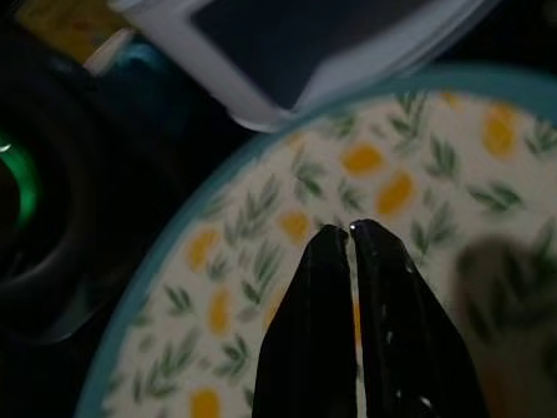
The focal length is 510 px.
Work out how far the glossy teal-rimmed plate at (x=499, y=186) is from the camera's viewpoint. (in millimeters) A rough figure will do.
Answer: 140 millimetres or so.
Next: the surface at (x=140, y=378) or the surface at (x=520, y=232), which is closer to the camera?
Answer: That's the surface at (x=520, y=232).
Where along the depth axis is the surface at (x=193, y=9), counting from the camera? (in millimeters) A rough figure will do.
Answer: Around 217 millimetres.
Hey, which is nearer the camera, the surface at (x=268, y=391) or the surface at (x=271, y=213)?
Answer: It looks like the surface at (x=268, y=391) is nearer.
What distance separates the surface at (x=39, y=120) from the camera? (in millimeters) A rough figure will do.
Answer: 244 millimetres from the camera.
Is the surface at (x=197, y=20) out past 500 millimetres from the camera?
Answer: no
